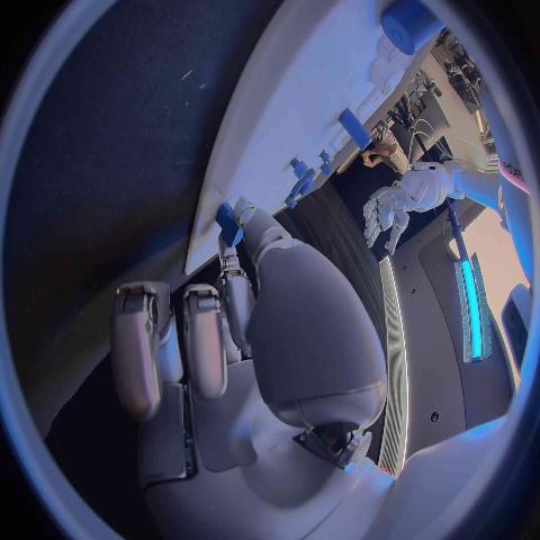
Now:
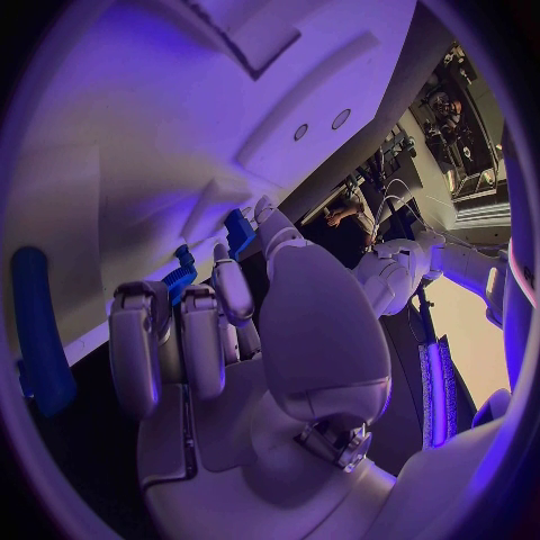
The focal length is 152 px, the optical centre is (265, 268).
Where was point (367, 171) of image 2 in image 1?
[396, 113]
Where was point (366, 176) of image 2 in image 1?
[395, 117]
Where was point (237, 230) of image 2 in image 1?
moved
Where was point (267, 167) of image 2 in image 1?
[357, 115]
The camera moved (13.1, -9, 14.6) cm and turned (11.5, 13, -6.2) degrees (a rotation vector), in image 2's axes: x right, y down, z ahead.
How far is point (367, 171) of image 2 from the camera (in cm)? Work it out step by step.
Match in image 1: (396, 113)
Lens distortion: too large to triangulate
Estimated depth ≈ 60.0 cm
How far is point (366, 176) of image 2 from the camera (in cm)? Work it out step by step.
Match in image 1: (395, 117)
Lens distortion: too large to triangulate
Estimated depth ≈ 59.8 cm
